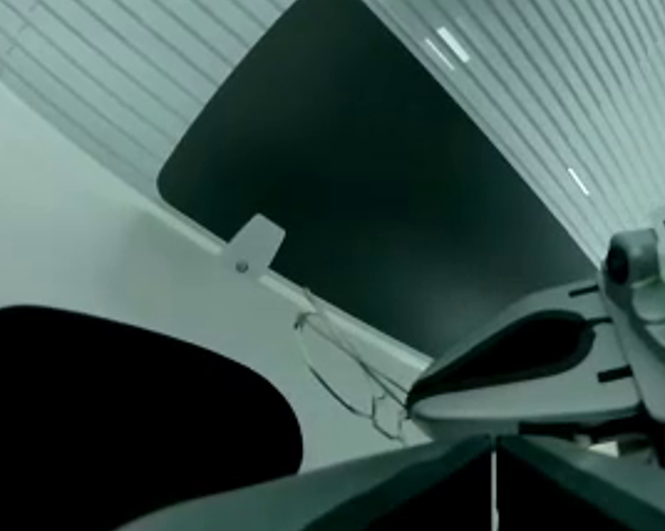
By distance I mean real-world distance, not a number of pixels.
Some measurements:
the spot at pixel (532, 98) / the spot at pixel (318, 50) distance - 24.8 cm.
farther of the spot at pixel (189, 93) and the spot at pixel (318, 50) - The spot at pixel (189, 93).
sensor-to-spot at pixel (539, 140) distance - 38.5 cm.
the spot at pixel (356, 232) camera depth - 36.1 cm.
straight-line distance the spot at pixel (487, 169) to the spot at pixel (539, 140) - 11.6 cm.
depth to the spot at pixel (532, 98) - 36.3 cm.
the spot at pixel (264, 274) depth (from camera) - 37.4 cm.
